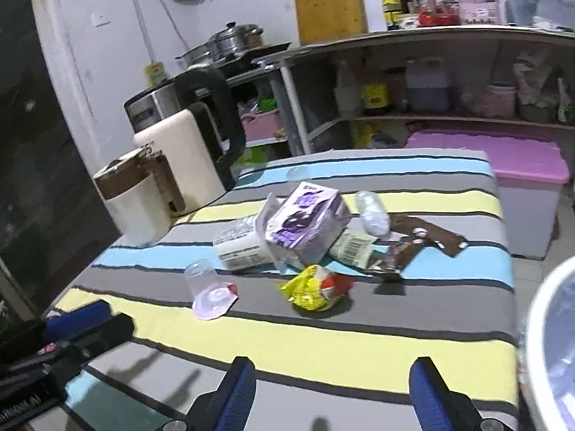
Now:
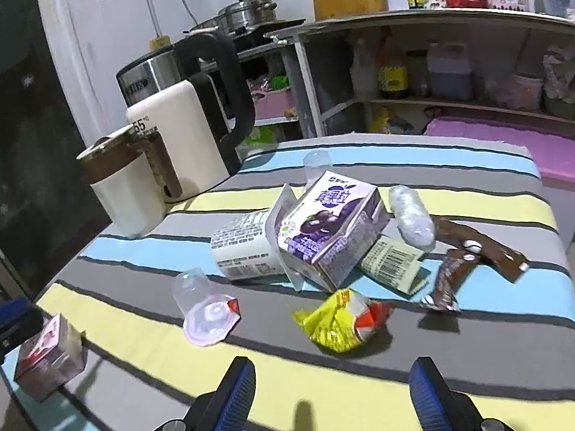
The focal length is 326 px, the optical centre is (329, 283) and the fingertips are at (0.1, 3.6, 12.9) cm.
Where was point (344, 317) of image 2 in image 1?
[313, 283]
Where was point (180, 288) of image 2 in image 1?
[189, 275]
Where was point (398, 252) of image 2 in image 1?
[357, 239]
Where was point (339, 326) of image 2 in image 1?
[309, 290]
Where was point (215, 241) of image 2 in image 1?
[217, 239]
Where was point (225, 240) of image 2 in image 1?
[225, 237]
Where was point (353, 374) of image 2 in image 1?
[323, 328]
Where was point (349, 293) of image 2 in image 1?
[317, 267]
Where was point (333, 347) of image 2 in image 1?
[306, 307]
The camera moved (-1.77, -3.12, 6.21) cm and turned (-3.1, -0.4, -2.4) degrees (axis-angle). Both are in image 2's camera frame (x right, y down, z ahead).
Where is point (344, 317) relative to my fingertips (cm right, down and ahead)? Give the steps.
Match in image 1: (313, 283)
Lens distortion: small
Without the rotation = (313, 283) rotated by (3.1, 0.4, 2.4) degrees = (316, 265)
Shift in y = 265 - 317 = -52 px
Pixels from centre = 265 - 283 = -18 px
Depth = (focal length * move down - pixels from centre * move ahead) / shift = (326 * (-3.12) - (-18) * 6.21) / (-52) = (-1017.12 - (-111.78)) / (-52) = -905.34 / (-52) = 17.4 cm
Right of the camera = (x - centre x) * depth / focal length = (344 - 329) * 17.4 / 326 = 0.8 cm
Down from the camera = (y - centre y) * depth / focal length = (317 - 283) * 17.4 / 326 = 1.8 cm
From the fingertips = (right, down, depth) - fingertips = (0.8, 1.8, 17.4) - (0.1, 3.6, 12.9) = (0.7, -1.8, 4.5) cm
Is that point where the fingertips would close? no
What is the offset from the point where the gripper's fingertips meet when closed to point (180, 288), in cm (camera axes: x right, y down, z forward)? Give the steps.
Match in image 1: (189, 275)
Lens distortion: too large to triangulate
Depth ~ 20.3 cm
Right of the camera ~ -10.1 cm
Down from the camera ~ 0.4 cm
From the fingertips = (right, down, depth) - fingertips = (-10.1, 0.4, 20.3) - (0.1, 3.6, 12.9) = (-10.2, -3.2, 7.4) cm
Is that point where the fingertips would close? no
